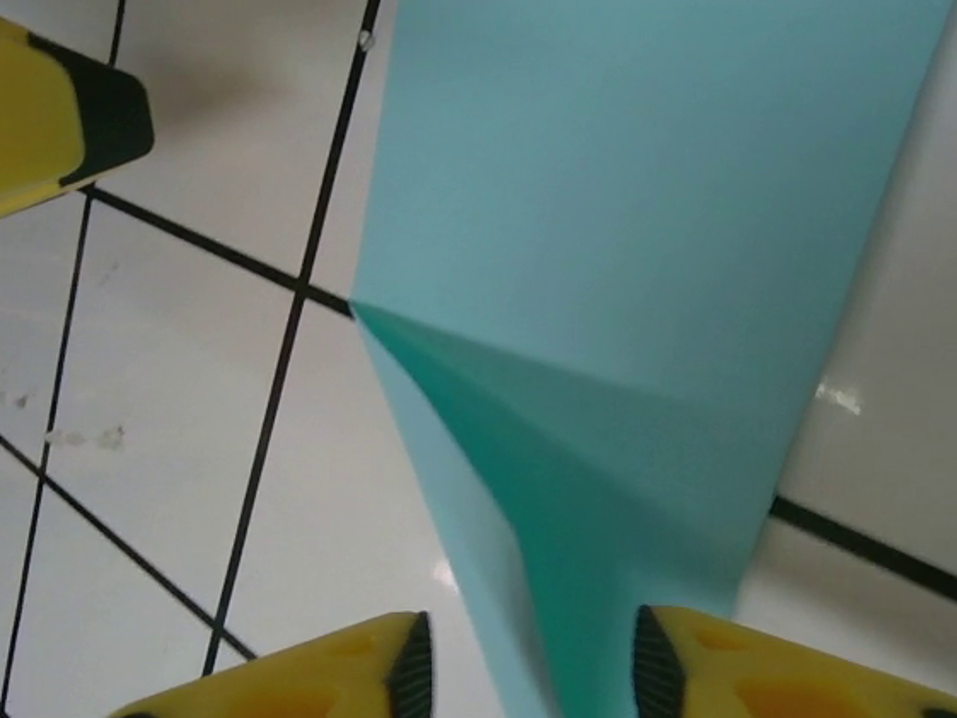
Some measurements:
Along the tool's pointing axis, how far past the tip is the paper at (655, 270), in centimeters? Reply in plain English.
The paper at (655, 270) lies ahead of the gripper tips, along the gripper axis, by 5.2 centimeters.
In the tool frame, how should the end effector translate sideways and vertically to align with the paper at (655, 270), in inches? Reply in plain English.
In the gripper's frame, pointing the fingers straight at the paper at (655, 270) calls for a shift of 0.9 inches to the right and 1.5 inches up.
